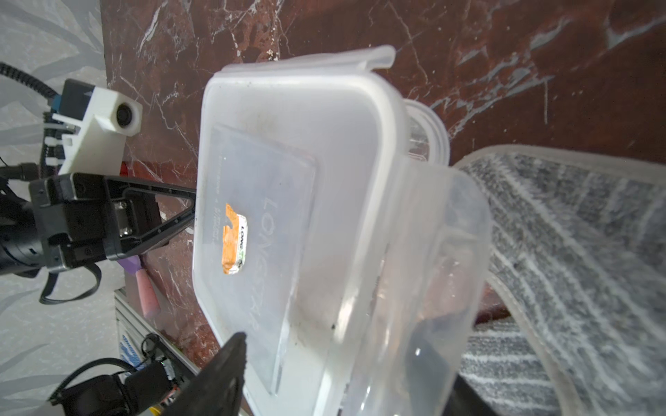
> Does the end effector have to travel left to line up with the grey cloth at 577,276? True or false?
false
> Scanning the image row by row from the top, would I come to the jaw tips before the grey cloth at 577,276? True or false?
false
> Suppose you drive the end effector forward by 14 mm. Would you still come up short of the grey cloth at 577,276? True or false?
true
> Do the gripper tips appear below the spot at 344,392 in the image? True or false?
false
